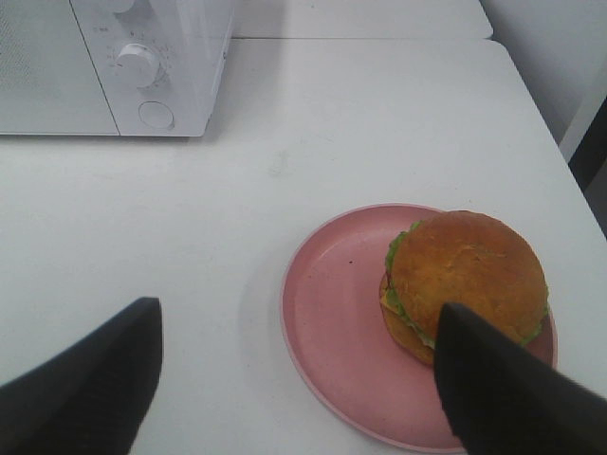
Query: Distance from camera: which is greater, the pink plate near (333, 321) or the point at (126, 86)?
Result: The point at (126, 86).
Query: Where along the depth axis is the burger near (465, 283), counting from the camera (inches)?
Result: I'd estimate 11.6 in.
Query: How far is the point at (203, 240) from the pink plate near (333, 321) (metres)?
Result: 0.148 m or so.
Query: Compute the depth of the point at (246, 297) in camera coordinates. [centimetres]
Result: The point at (246, 297) sits about 40.1 cm away.
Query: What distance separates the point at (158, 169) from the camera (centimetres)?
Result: 51.0 cm from the camera.
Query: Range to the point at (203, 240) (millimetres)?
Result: About 444 mm.
